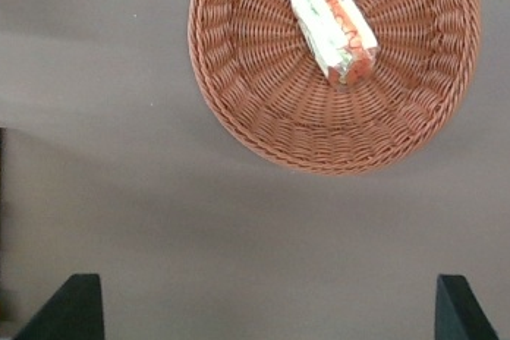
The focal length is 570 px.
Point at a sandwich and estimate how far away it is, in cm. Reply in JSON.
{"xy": [329, 13], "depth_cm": 51.9}
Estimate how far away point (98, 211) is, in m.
0.673
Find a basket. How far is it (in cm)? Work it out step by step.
Pixel: (239, 94)
Edge pixels: (188, 27), (481, 27)
Apparent span = 481 − 188 = 293 px
Real span ≈ 29.4 cm
Depth = focal length × real span / apparent span = 570 × 29.4 / 293 = 57.2 cm
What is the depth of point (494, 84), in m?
0.634
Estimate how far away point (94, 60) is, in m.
0.639
